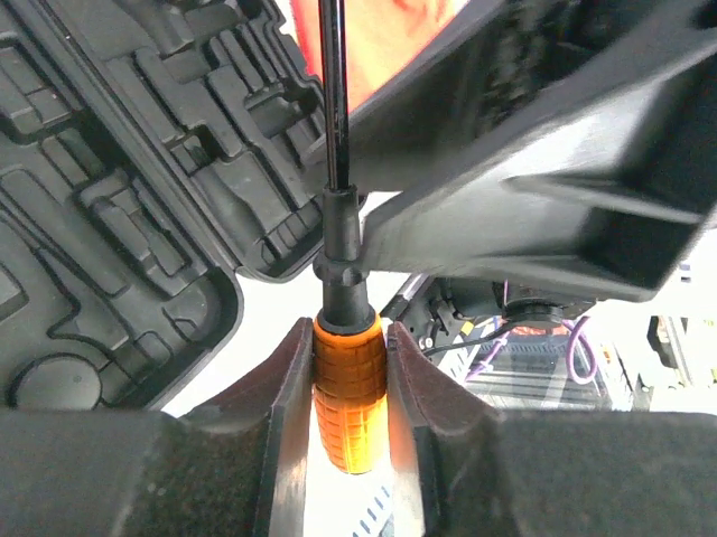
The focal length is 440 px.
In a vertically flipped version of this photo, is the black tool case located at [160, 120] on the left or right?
Left

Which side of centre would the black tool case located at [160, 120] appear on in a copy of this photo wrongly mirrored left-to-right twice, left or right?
Left

